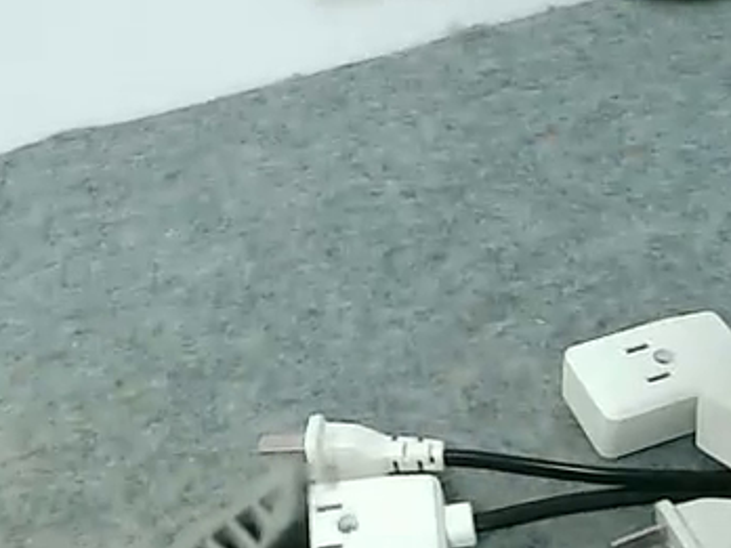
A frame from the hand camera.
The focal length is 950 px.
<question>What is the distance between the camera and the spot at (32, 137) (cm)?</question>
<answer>45.5</answer>
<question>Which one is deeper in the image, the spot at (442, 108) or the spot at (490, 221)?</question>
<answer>spot at (442, 108)</answer>
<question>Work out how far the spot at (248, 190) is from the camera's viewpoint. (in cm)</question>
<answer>39.1</answer>
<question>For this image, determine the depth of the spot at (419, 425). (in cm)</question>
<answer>28.5</answer>
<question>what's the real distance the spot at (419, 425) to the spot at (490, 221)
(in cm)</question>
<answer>9.3</answer>
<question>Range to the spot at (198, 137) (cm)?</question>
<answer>42.7</answer>
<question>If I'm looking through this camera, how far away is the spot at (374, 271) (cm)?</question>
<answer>34.0</answer>
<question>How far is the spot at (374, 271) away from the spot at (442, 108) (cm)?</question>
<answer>9.9</answer>
